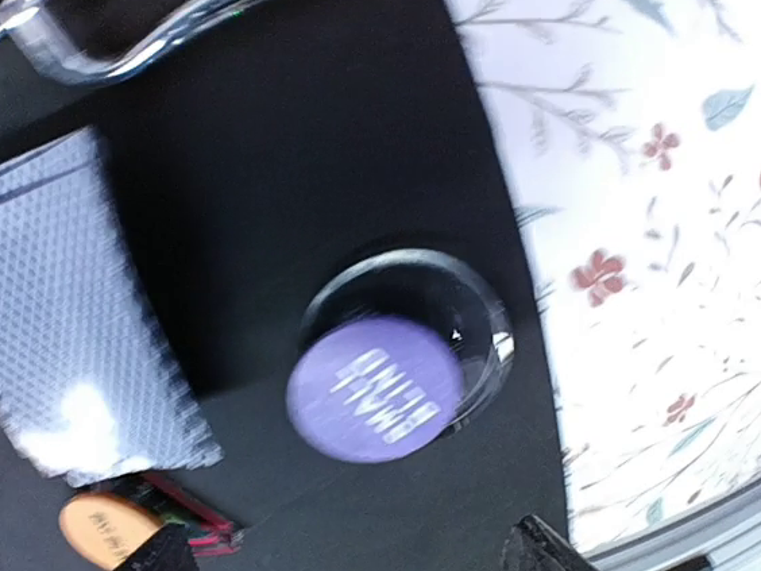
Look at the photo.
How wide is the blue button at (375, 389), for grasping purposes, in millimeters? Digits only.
49

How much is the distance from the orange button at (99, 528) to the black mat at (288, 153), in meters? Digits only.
0.157

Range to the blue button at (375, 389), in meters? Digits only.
0.124

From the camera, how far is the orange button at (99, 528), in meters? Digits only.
0.152

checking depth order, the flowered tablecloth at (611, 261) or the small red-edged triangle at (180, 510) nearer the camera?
flowered tablecloth

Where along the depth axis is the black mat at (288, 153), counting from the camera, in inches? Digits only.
4.4

